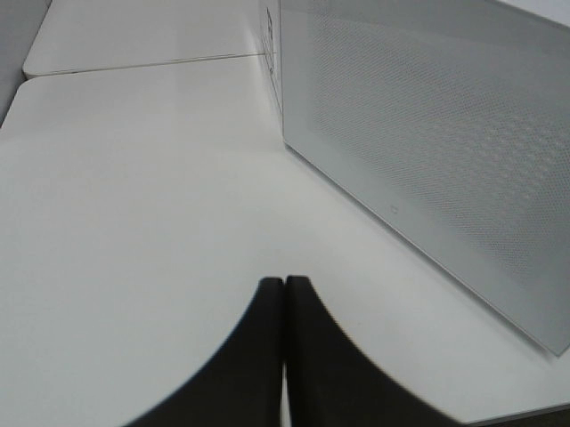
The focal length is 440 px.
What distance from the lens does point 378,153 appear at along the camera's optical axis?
15.49 inches

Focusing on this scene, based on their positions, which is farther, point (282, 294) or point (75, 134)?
point (75, 134)

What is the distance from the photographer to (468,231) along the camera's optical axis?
1.148 feet

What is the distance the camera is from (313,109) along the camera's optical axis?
1.473 feet

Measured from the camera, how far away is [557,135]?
0.256 m

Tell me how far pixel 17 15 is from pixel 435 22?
66.5 centimetres

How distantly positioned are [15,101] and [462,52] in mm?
581

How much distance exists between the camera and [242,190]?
48.3cm

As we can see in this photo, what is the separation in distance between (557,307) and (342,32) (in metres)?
0.261

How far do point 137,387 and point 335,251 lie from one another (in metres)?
0.206

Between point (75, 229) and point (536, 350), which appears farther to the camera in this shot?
point (75, 229)

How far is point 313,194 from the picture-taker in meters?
0.476

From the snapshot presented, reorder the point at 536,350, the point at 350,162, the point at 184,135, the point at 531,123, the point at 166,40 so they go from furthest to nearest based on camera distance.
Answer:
the point at 166,40 > the point at 184,135 > the point at 350,162 > the point at 536,350 > the point at 531,123

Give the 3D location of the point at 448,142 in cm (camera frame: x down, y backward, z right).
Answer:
(-3.8, -32.3, 12.0)

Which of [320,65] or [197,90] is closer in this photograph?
[320,65]

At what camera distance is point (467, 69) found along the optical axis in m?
0.284

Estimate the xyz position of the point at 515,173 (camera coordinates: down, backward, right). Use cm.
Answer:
(-1.3, -29.0, 15.1)

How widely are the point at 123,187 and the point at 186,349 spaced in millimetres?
210

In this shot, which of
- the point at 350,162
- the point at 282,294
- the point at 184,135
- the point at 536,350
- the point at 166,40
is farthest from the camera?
the point at 166,40

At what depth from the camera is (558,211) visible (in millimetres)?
276

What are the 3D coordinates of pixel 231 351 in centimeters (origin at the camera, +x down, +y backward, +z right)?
(2.9, -8.0, -1.0)

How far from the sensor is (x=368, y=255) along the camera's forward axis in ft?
1.381

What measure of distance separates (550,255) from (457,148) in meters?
0.094
